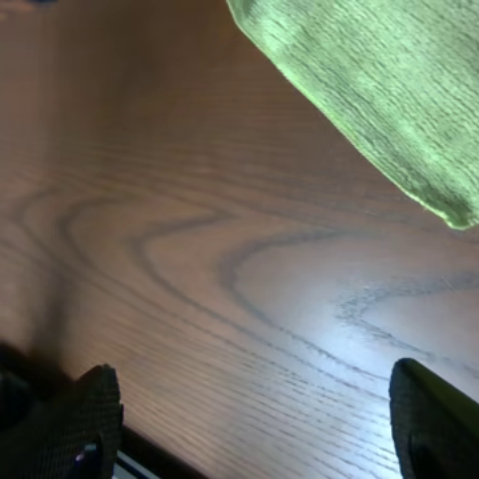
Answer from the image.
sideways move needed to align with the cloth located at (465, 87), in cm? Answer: right by 9.8
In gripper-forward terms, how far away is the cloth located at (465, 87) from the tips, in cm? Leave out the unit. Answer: 13.4
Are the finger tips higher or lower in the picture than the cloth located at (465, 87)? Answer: lower
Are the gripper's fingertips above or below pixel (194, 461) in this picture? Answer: above
